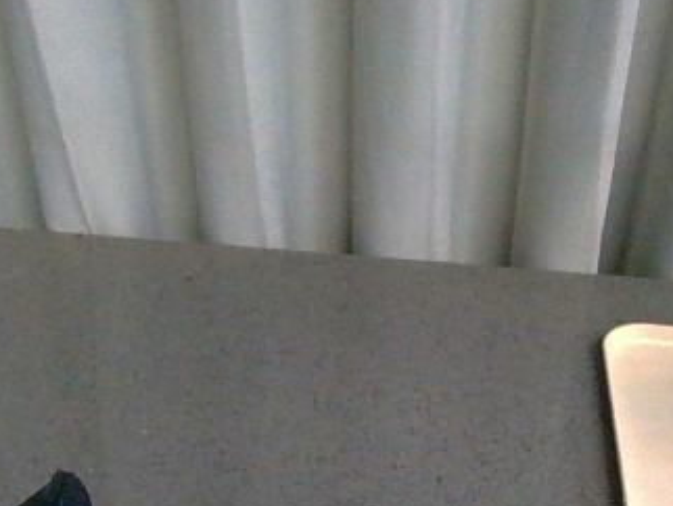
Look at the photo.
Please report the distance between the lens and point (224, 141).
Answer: Approximately 0.665 meters.
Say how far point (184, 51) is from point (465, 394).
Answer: Approximately 0.331 meters.
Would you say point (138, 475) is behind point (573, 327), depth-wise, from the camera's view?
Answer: No.
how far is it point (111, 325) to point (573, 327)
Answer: Approximately 0.335 meters.
